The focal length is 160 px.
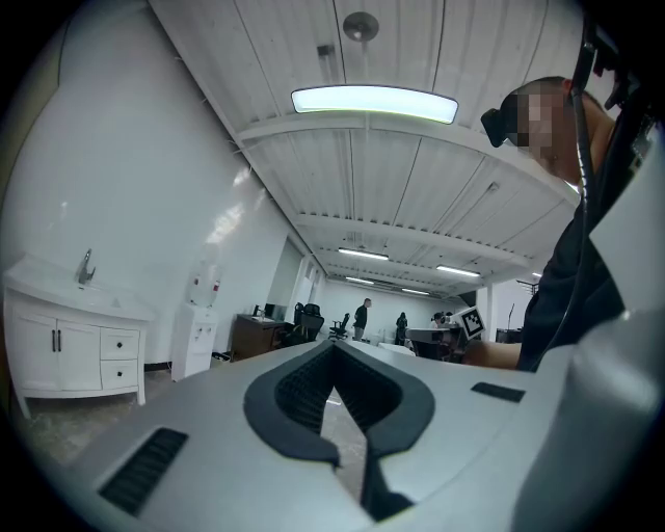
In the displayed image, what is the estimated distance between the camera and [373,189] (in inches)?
84.70

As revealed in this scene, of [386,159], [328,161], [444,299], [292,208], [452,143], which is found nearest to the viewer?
[452,143]

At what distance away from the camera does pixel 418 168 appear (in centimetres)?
159.4

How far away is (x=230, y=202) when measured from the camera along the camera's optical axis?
1789mm

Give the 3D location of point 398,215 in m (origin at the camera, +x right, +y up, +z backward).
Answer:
(1.135, 0.850, -2.558)

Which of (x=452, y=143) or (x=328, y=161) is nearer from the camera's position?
(x=452, y=143)

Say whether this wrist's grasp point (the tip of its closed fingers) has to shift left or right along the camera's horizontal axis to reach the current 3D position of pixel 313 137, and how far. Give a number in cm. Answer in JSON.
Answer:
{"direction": "left", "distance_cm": 24.3}

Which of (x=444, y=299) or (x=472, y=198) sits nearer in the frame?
(x=472, y=198)

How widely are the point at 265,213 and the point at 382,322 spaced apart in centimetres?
410.4

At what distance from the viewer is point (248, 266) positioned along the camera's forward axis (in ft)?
7.902

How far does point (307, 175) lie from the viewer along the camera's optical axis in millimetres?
2156

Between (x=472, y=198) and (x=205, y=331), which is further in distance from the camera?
(x=472, y=198)

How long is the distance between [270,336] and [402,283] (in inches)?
148.07

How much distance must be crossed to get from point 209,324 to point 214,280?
0.458 m

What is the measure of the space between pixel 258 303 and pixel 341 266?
2554mm

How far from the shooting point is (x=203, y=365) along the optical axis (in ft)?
3.843

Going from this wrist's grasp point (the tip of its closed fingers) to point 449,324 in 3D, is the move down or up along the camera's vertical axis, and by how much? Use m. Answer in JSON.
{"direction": "down", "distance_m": 0.094}

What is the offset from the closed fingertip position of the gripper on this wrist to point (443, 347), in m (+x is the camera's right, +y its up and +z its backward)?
(0.253, -0.145, -0.192)

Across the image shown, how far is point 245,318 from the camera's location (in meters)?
2.087

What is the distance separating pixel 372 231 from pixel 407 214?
73.5 cm

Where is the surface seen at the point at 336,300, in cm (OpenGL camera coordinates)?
(8.1, -108.1, -455.0)

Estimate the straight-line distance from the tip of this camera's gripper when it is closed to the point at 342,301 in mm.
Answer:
4539

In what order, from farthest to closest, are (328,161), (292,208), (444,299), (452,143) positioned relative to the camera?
(444,299) → (292,208) → (328,161) → (452,143)

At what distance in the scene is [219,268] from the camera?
1.408 m

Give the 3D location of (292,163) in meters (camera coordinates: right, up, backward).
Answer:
(-0.585, 1.443, -1.986)

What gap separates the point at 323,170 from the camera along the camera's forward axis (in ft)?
6.627

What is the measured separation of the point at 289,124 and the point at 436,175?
177.4 cm
